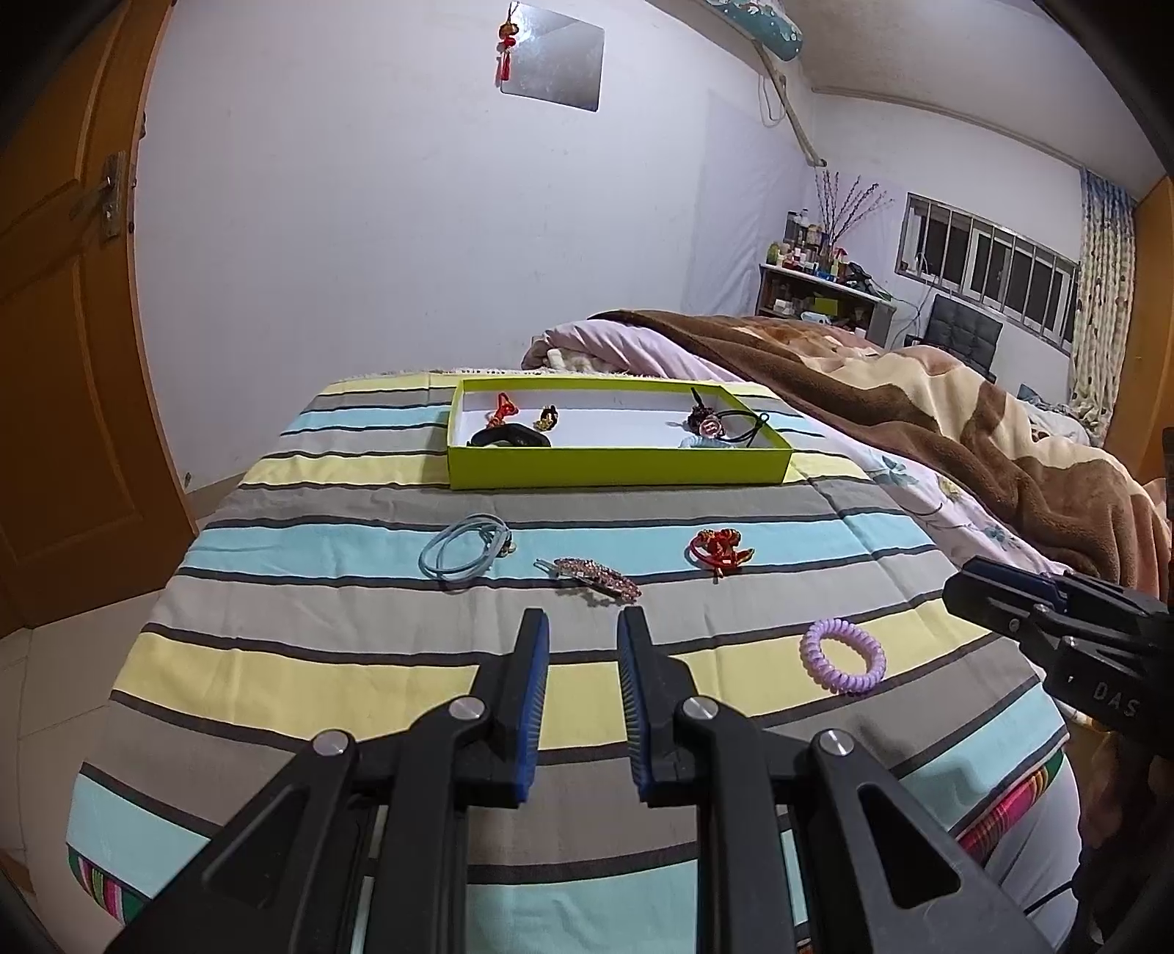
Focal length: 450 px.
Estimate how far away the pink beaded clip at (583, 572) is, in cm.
26.7
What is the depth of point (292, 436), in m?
0.369
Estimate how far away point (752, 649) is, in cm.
21.8
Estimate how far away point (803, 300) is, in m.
2.224
